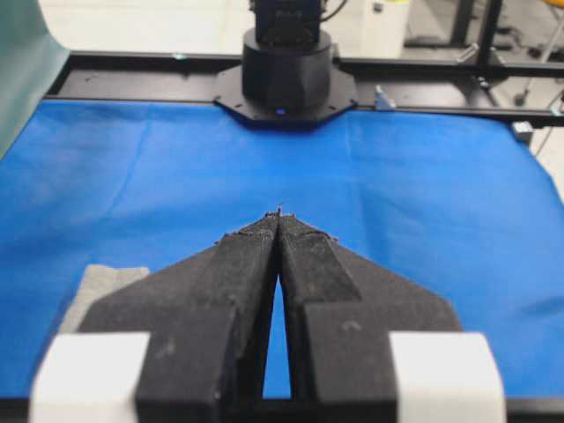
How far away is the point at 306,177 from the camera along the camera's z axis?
2.074 feet

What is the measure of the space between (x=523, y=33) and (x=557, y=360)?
3125 mm

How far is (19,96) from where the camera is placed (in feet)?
2.363

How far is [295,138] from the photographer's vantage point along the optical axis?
701 millimetres

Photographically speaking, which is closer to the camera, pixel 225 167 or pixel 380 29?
pixel 225 167

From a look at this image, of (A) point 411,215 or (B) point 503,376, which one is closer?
(B) point 503,376

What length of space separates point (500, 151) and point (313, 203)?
0.871ft

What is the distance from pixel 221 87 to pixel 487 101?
37.9cm

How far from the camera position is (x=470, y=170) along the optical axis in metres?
0.651

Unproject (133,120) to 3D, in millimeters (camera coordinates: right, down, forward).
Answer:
(-181, -114, 732)

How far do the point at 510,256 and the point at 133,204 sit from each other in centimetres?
37.7

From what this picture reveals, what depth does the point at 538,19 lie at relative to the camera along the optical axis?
3.004m

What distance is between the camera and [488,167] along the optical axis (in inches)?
25.90

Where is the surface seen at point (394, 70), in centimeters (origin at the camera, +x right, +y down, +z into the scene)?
(19.2, -21.5, 87.9)

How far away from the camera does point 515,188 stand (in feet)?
2.046

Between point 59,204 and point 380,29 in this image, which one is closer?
point 59,204

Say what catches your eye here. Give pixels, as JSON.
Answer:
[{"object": "sponge", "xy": [101, 285]}]

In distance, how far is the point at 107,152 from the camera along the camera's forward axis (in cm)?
66.6
